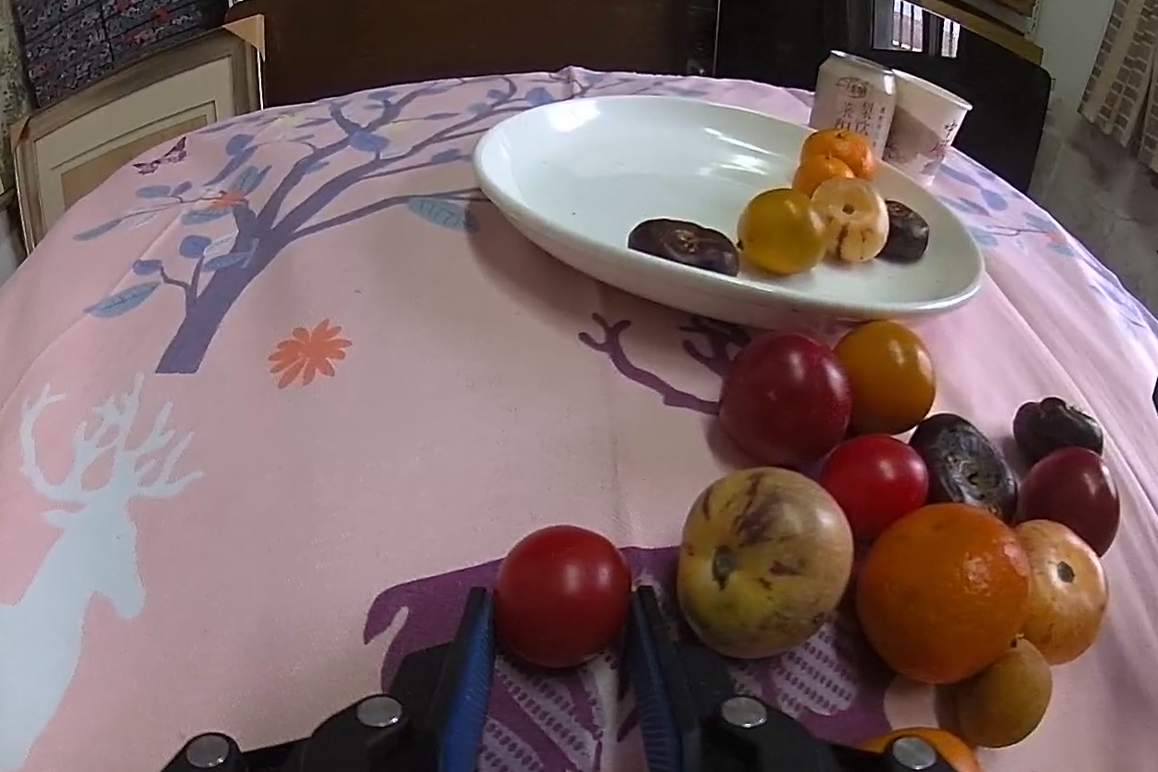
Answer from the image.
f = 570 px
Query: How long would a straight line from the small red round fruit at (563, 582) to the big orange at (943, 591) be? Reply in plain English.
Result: About 8.1 cm.
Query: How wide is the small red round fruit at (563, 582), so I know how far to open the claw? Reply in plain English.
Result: Just about 2.7 cm.
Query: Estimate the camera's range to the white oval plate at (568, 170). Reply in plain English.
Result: Somewhere near 27.9 cm.
